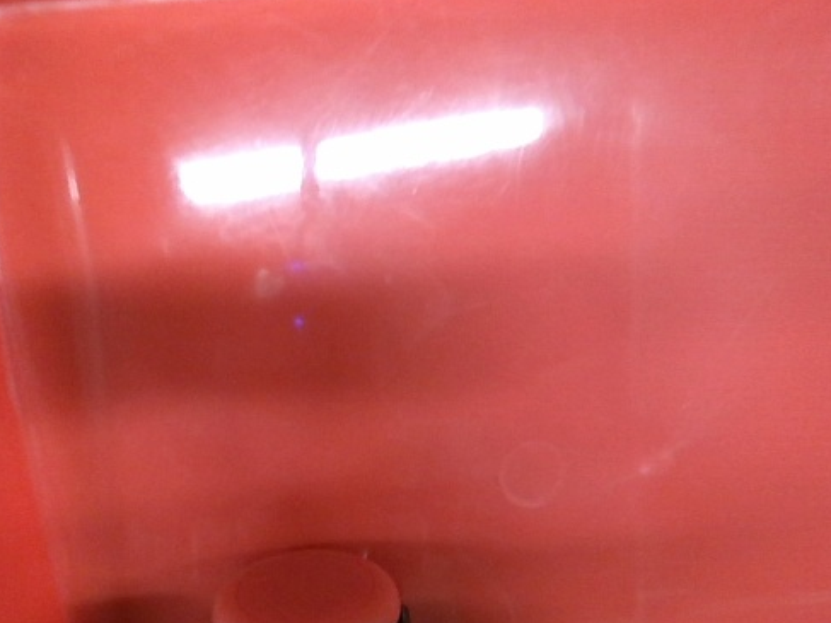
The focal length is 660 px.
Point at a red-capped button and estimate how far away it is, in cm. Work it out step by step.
Pixel: (304, 611)
Opposite edges: (214, 613), (398, 613)
Apparent size = 398 − 214 = 184 px
True size ≈ 3.6 cm
Depth = focal length × true size / apparent size = 660 × 3.6 / 184 = 12.9 cm
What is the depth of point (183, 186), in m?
0.134
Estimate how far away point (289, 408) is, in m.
0.145
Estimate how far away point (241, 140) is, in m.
0.133
